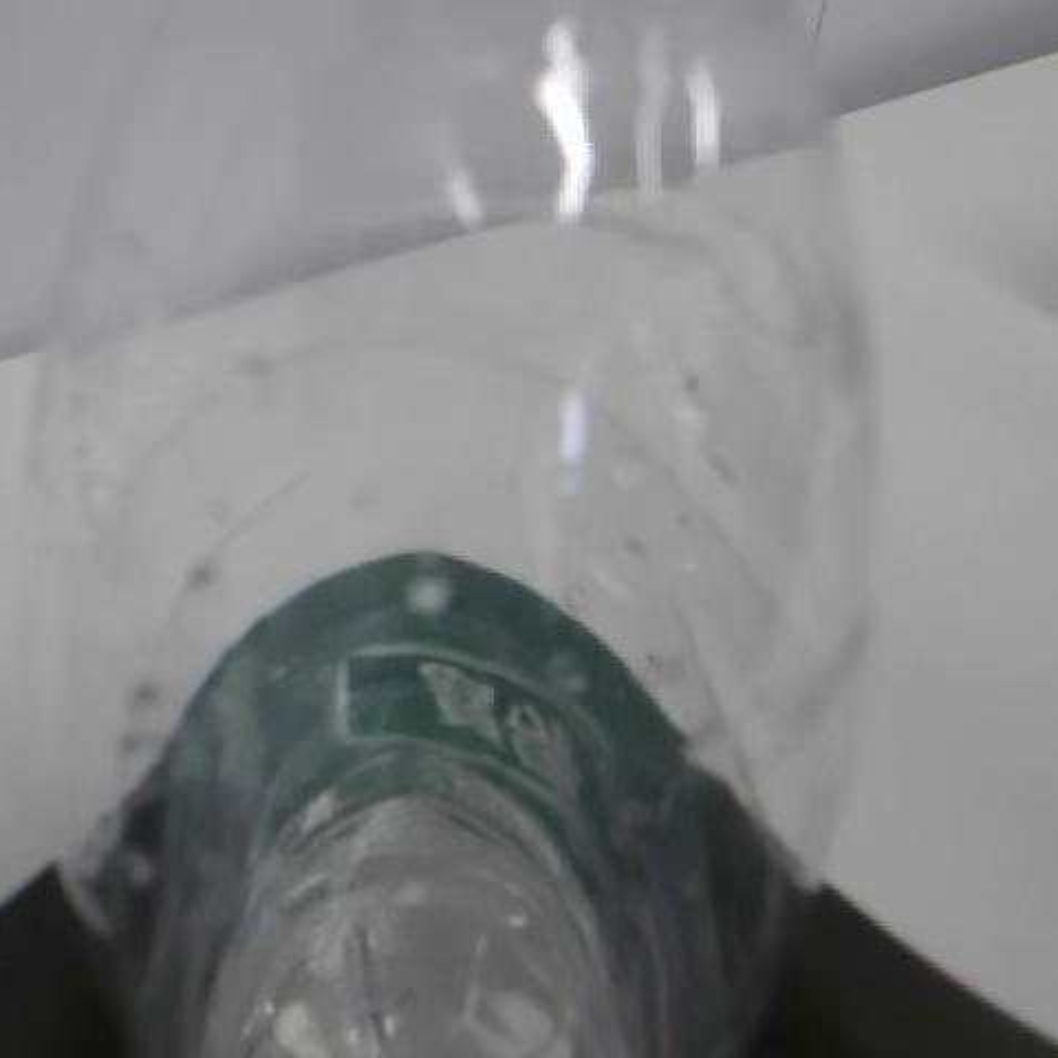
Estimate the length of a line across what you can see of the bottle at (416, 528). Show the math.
Actual size ≈ 20.3 cm
Edge pixels: (45, 528), (867, 528)
Apparent size = 867 - 45 = 822 px
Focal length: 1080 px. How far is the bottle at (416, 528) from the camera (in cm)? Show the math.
Distance from the camera = focal length × actual size / apparent size = 1080 × 20.3 / 822 = 26.7 cm
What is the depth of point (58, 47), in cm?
27.1
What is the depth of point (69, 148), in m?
0.289
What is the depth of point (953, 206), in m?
0.412
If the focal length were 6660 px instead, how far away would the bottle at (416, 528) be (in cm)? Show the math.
Distance from the camera = focal length × actual size / apparent size = 6660 × 20.3 / 822 = 164.5 cm
